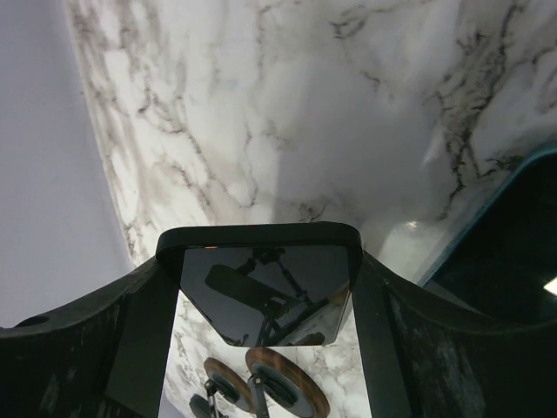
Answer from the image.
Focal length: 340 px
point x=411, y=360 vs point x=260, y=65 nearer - point x=411, y=360
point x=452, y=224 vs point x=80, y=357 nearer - point x=80, y=357
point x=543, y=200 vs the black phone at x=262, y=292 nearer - point x=543, y=200
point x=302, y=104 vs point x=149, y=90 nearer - point x=302, y=104
